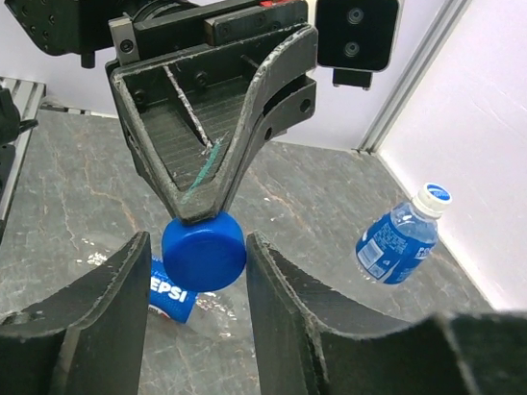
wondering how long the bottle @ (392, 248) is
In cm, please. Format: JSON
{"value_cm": 13.0}

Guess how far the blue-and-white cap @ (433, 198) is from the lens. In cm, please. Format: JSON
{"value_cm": 41.0}

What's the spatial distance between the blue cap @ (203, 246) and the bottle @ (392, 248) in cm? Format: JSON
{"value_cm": 36.2}

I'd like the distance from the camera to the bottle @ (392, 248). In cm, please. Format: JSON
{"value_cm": 43.9}

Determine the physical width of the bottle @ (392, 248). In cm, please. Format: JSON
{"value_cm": 6.0}

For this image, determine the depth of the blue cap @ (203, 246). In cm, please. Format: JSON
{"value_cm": 14.0}

